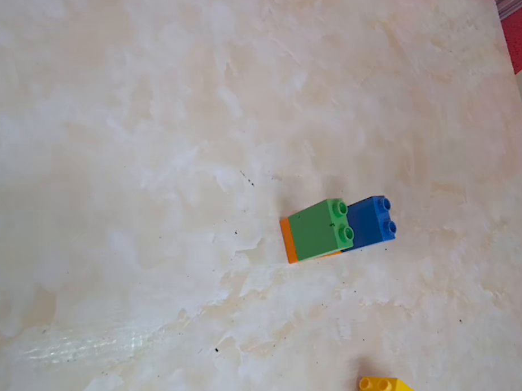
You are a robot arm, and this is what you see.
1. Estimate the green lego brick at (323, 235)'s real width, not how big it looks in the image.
That'd be about 4.0 cm.
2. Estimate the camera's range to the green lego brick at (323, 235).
25.0 cm.
